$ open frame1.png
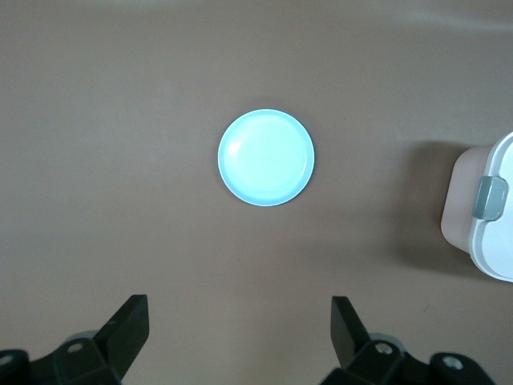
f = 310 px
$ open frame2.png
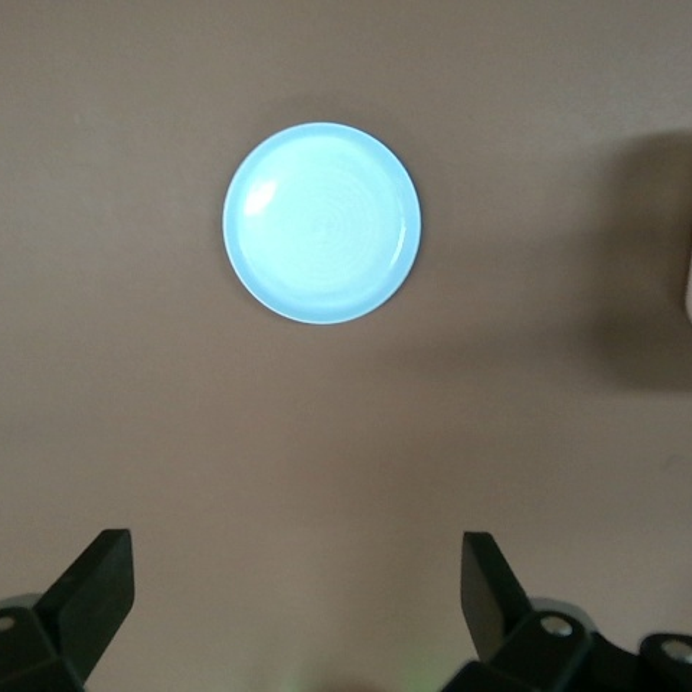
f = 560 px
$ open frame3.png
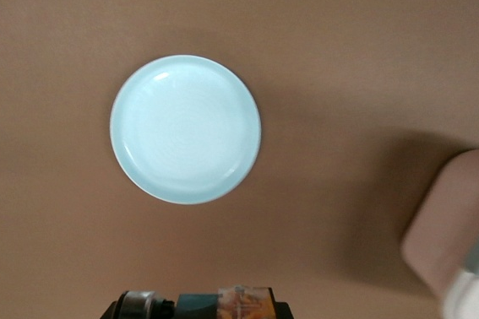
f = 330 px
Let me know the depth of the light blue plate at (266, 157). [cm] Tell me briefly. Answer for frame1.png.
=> Roughly 60.9 cm from the viewpoint.
